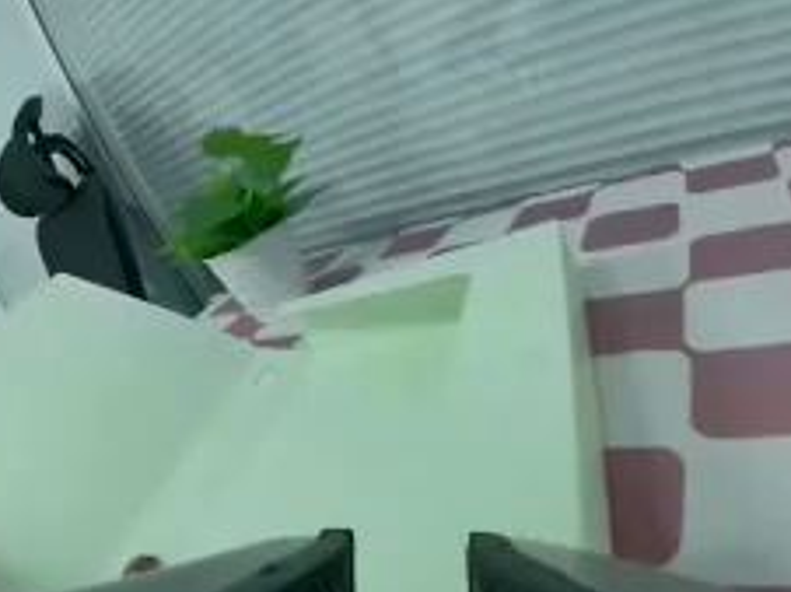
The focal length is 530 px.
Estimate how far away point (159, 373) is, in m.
0.408
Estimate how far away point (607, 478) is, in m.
0.229
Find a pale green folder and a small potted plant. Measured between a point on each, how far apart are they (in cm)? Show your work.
Pale green folder: at (99, 432), depth ≈ 35.3 cm
Small potted plant: at (239, 225), depth ≈ 55.9 cm
Difference across the image ≈ 17.6 cm
Depth difference = 55.9 - 35.3 = 20.6 cm
Straight-line distance = √(difference across the image² + depth difference²) = √(17.6² + 20.6²) = 27.1 cm
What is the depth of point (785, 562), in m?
0.154
